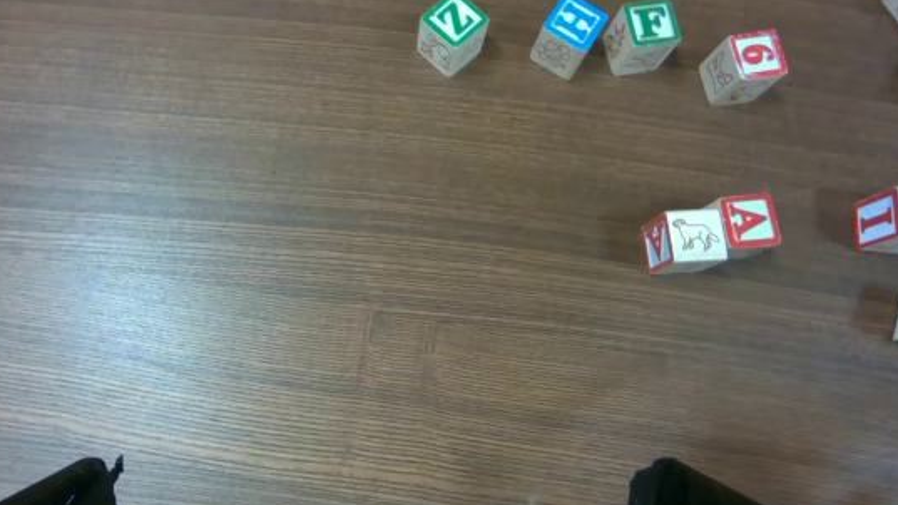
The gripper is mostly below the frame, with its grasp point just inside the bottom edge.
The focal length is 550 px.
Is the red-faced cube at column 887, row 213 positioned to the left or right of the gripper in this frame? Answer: From what I can see, right.
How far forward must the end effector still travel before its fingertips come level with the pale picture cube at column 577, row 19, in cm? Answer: 29.0 cm.
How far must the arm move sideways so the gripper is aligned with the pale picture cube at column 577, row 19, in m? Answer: 0.115 m right, more or less.
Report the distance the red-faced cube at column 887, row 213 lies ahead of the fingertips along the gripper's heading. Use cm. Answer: Approximately 22.3 cm.
